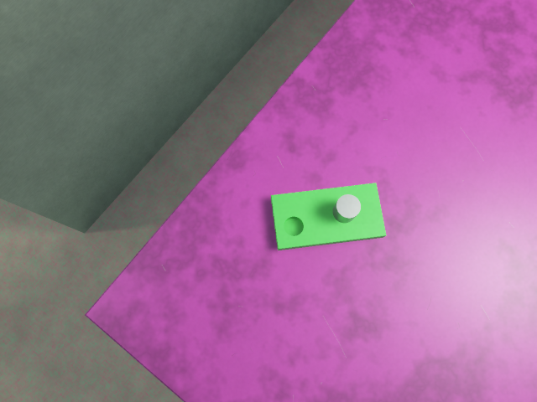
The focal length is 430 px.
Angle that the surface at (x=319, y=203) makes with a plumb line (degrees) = 90
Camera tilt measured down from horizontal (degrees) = 76
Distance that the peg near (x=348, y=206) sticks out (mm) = 30
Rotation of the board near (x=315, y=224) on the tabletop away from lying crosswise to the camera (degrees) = 7
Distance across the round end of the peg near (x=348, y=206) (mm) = 28
